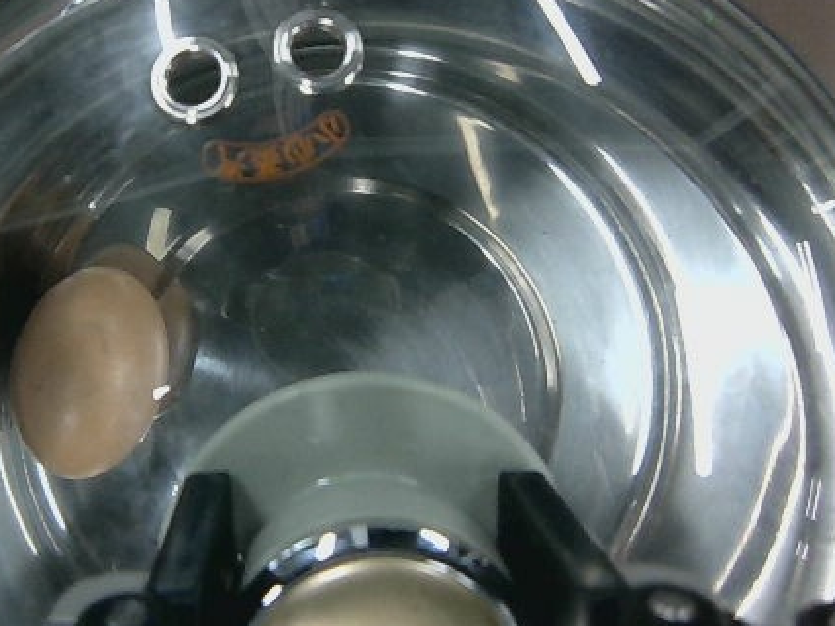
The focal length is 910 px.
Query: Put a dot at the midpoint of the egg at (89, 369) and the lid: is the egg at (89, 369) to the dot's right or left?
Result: Left
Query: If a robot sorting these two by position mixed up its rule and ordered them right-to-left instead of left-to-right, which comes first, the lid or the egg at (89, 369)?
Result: The lid
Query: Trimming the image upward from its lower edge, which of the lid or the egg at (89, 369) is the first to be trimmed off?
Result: The egg
